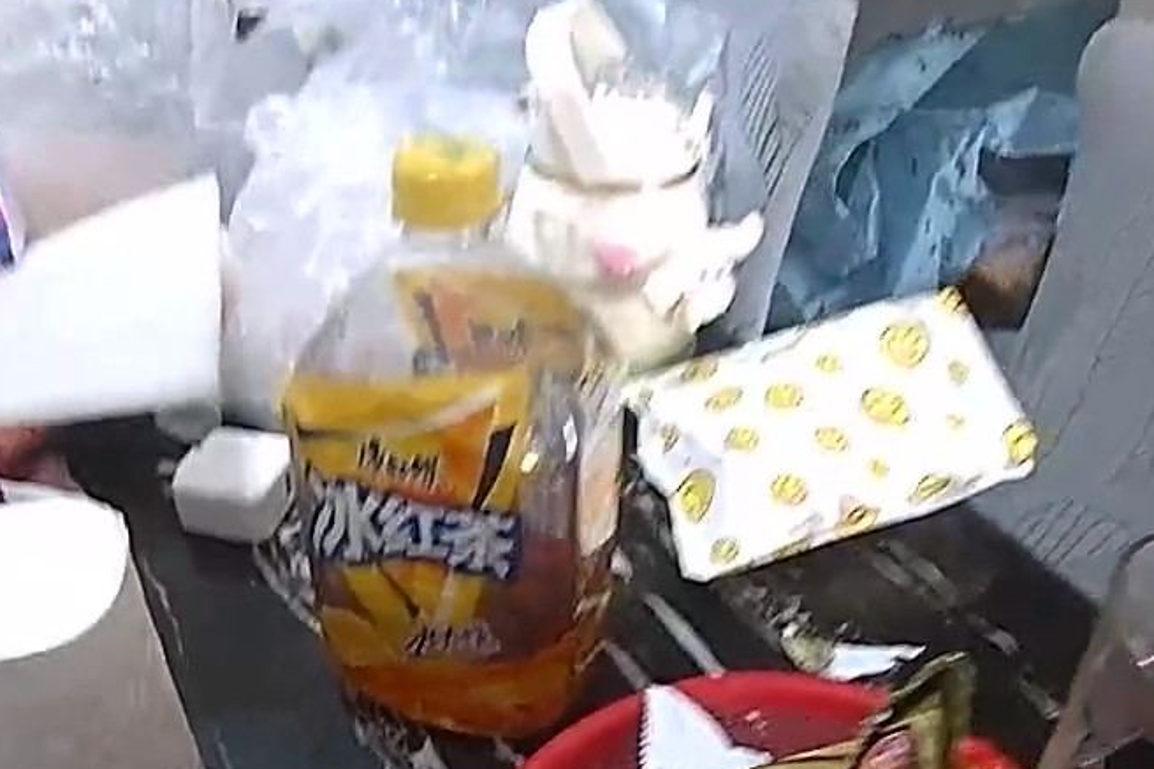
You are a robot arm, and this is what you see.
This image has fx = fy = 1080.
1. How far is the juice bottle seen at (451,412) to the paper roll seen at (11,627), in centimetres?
12.9cm
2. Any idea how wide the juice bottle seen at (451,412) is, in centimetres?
9.8cm
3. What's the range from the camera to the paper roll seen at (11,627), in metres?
0.244m
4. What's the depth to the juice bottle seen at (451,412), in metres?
0.293m
